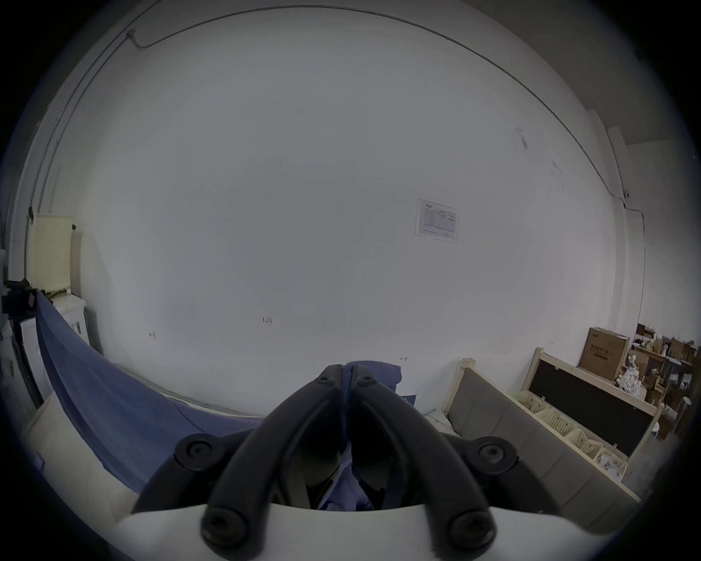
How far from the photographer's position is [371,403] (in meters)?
0.074

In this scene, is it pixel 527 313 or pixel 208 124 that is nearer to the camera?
pixel 208 124

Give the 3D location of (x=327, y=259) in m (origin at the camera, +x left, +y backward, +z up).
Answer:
(0.089, -0.796, 0.081)

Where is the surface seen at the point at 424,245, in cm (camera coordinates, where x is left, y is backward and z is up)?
(-31.6, -84.8, 15.3)

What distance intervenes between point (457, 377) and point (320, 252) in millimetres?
908

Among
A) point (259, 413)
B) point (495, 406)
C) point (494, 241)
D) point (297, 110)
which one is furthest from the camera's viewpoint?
point (494, 241)

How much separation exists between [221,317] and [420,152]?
1.136 metres

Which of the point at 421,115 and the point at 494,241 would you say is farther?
the point at 494,241

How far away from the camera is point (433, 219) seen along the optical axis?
0.842 meters

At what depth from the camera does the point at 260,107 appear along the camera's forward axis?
0.663m

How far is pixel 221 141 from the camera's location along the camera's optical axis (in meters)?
0.662

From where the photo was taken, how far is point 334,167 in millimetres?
755

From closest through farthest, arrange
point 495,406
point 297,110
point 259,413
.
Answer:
point 495,406
point 297,110
point 259,413

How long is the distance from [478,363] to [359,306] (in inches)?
31.05

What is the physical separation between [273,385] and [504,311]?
1252 mm

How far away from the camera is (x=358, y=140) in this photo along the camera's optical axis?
2.468ft

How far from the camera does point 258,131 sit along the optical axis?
0.684 meters

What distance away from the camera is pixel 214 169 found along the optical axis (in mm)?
678

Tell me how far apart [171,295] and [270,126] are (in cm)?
86.4

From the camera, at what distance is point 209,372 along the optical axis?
30.00 inches

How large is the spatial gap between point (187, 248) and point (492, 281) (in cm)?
146.2

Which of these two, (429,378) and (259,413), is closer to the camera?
(259,413)

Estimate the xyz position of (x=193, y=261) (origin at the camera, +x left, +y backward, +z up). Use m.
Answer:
(0.665, -0.712, 0.081)
